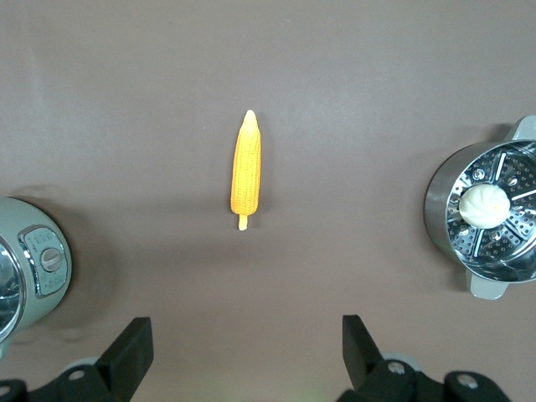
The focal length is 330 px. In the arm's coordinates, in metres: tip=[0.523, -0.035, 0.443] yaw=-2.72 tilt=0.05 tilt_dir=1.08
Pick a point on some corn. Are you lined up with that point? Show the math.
Corn: pixel (246, 167)
Going straight down, the gripper lands at: (272, 198)
Gap right in the image: about -0.042 m
Gap up in the image: about 0.061 m
Image right, in the arm's axes = (cos(yaw), sin(yaw)) = (cos(-2.72), sin(-2.72)) = (-0.912, -0.409)
Image up, in the arm's axes = (-sin(yaw), cos(yaw)) = (0.409, -0.912)
Move = gap right * image right + gap up * image up = -0.042 * (-0.912, -0.409) + 0.061 * (0.409, -0.912) = (0.063, -0.038) m
Target = tip + move = (0.523, -0.035) + (0.063, -0.038) = (0.586, -0.073) m
Length of the move = sqrt(0.063^2 + (-0.038)^2) = 0.074 m
Lined up (within 0.02 m)? 0.074 >= 0.02, so no
